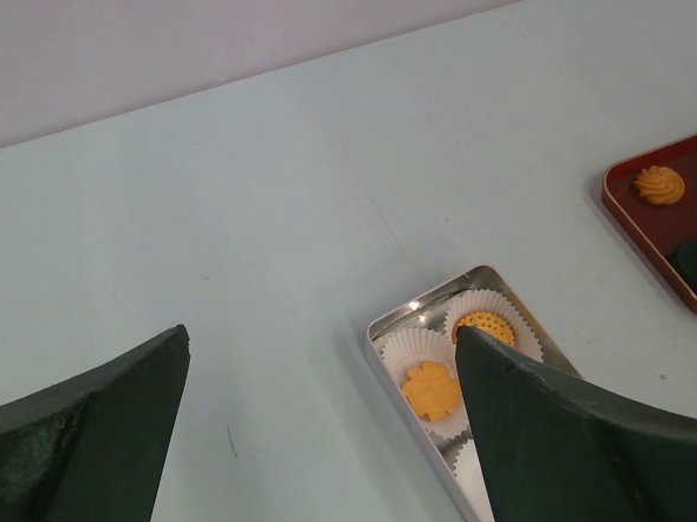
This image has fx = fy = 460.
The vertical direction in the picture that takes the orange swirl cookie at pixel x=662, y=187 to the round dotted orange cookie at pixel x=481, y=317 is down.
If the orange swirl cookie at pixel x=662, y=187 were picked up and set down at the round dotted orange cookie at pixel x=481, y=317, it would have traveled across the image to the left.
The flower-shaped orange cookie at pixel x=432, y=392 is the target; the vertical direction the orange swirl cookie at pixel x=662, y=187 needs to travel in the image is down.
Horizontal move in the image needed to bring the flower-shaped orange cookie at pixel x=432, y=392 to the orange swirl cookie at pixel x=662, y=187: right.
